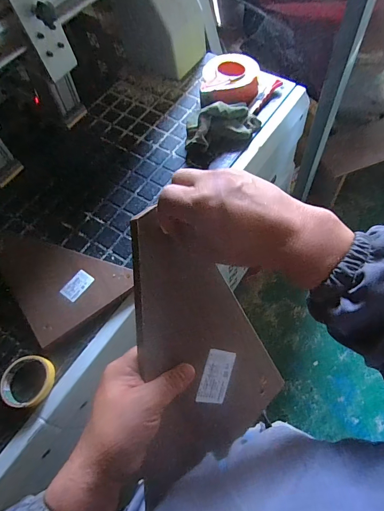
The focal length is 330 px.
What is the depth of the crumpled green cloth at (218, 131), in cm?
80.0
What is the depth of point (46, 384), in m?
0.585
